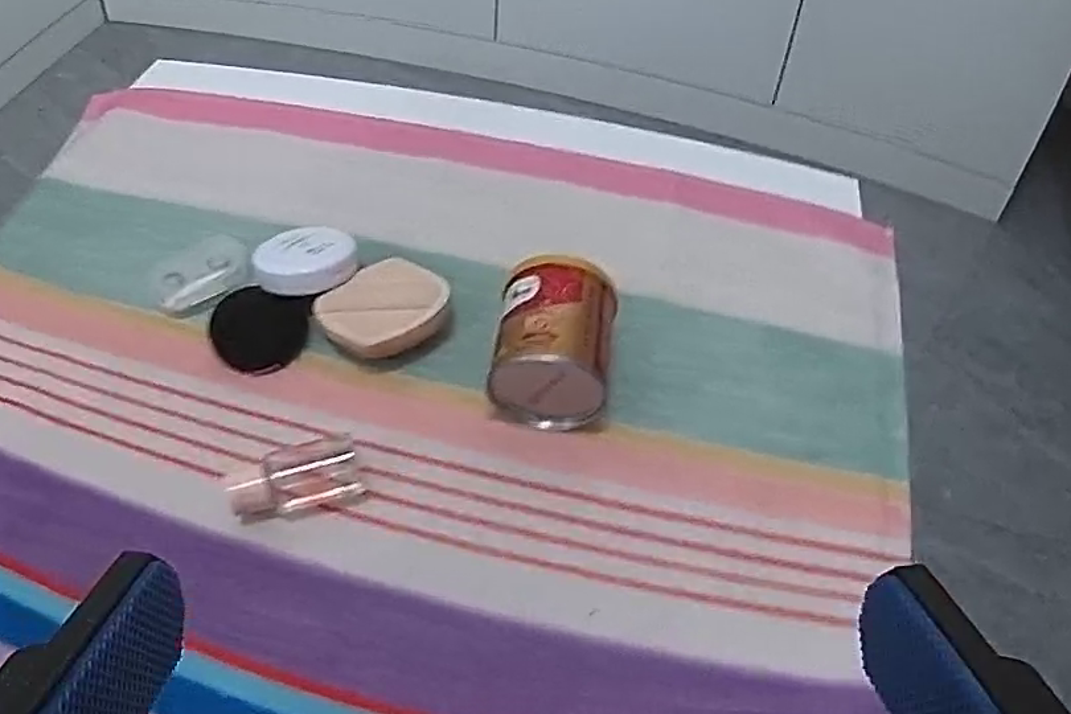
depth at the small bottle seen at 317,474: 0.353 metres
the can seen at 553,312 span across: 0.051 metres
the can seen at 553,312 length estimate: 0.080 metres
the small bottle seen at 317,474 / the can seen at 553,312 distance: 0.127 metres
